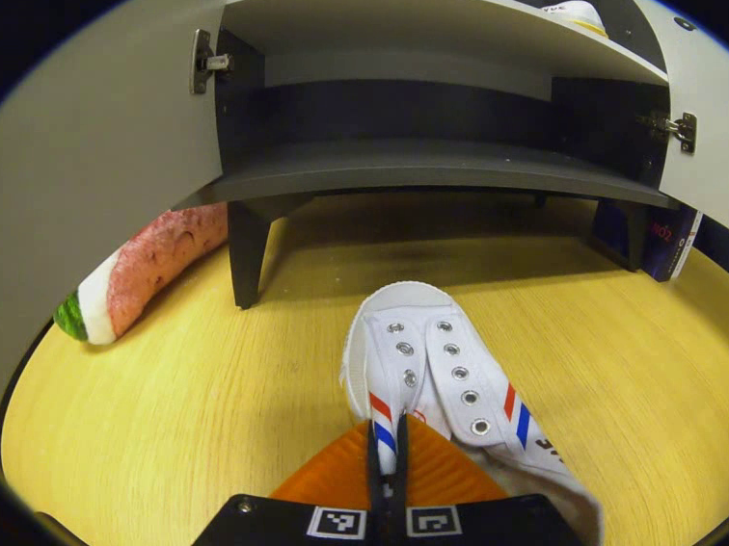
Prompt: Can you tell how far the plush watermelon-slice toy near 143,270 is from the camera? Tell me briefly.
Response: The camera is 9.6 in from the plush watermelon-slice toy near 143,270.

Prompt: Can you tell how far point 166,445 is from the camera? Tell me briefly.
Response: The camera is 5.5 in from point 166,445.

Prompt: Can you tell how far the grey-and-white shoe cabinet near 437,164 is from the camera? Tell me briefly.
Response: The camera is 7.8 in from the grey-and-white shoe cabinet near 437,164.

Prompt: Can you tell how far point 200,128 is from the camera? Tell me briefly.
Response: The camera is 5.7 in from point 200,128.

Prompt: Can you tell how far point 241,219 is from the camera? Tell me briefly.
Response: The camera is 8.9 in from point 241,219.

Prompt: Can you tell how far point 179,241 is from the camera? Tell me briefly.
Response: The camera is 11.3 in from point 179,241.

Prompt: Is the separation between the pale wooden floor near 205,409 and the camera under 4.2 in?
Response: No

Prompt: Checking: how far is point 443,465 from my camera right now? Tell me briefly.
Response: 3.5 in, roughly.

